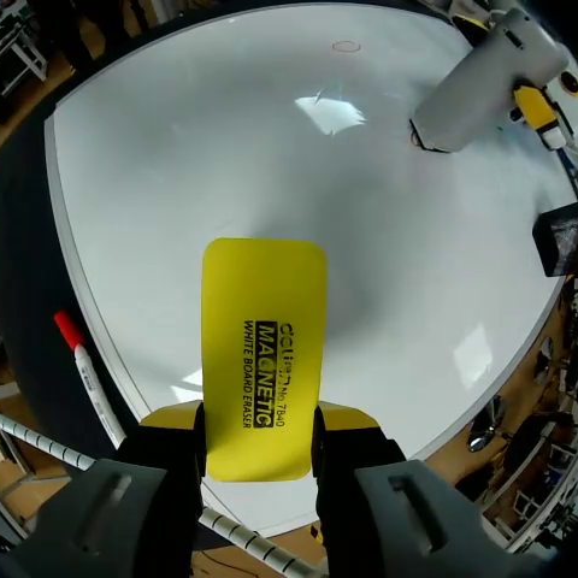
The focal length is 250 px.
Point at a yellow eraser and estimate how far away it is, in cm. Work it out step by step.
Pixel: (265, 289)
Opposite edges: (202, 360), (320, 360)
Size in pixels = 320 - 202 = 118 px
Real size ≈ 4.5 cm
Depth = focal length × real size / size in pixels = 250 × 4.5 / 118 = 9.5 cm
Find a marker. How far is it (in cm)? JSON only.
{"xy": [72, 336], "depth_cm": 17.6}
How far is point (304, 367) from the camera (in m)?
0.093
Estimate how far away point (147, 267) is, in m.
0.179
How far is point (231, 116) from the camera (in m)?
0.183
